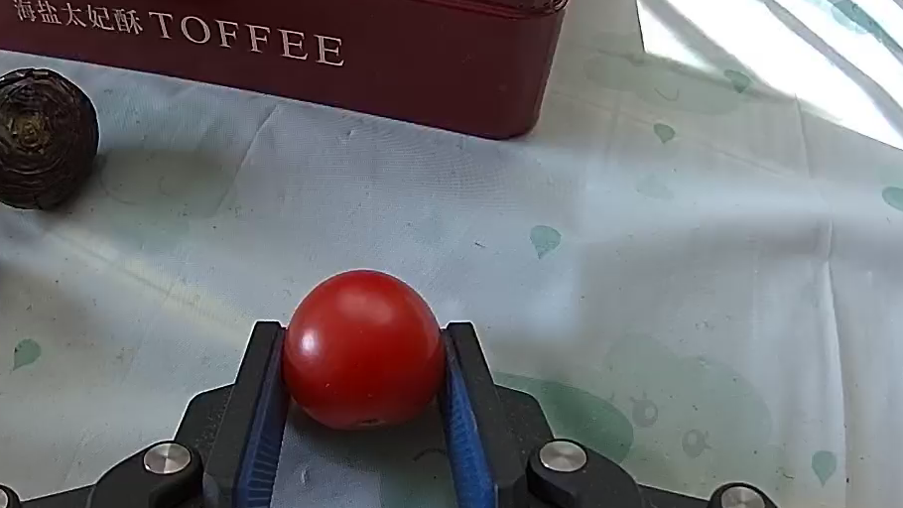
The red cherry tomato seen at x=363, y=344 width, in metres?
around 0.029 metres
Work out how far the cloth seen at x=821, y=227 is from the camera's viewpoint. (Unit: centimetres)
around 14.8 centimetres
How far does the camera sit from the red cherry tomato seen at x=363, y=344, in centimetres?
around 10.3 centimetres
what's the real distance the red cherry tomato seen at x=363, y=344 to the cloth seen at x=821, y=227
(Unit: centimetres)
around 14.7 centimetres
